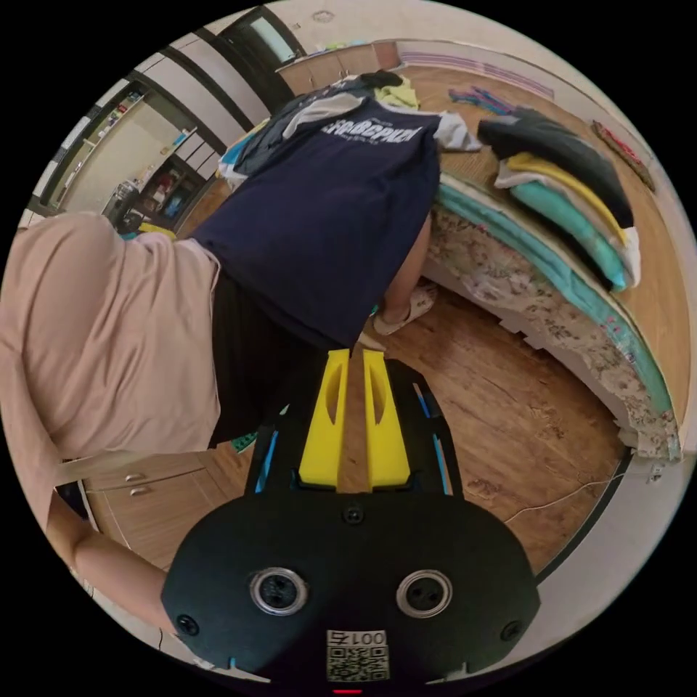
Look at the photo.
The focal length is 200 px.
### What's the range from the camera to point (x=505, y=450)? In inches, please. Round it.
Point (x=505, y=450) sits about 24 inches away.

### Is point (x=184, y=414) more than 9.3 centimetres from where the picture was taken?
yep

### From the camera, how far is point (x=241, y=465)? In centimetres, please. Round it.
Roughly 98 centimetres.

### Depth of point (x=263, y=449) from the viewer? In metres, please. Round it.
Somewhere near 0.07 metres.

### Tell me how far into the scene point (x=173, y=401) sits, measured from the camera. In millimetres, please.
That's 166 millimetres.

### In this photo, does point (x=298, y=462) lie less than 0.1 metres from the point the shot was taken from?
yep

